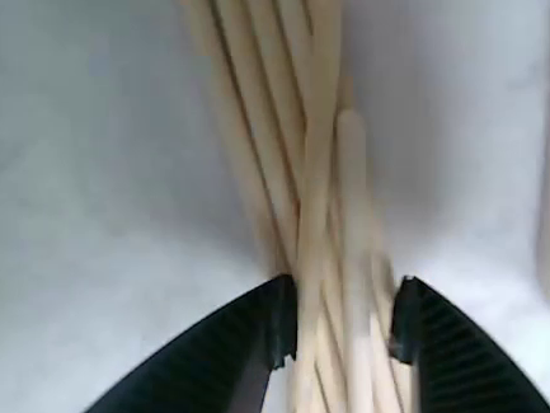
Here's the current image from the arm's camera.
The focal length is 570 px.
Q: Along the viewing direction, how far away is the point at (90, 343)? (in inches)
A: The depth is 5.4in.
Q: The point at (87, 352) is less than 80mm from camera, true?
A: no
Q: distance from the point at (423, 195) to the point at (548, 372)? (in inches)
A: Roughly 2.2in.
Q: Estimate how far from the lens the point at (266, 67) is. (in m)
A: That's 0.122m.
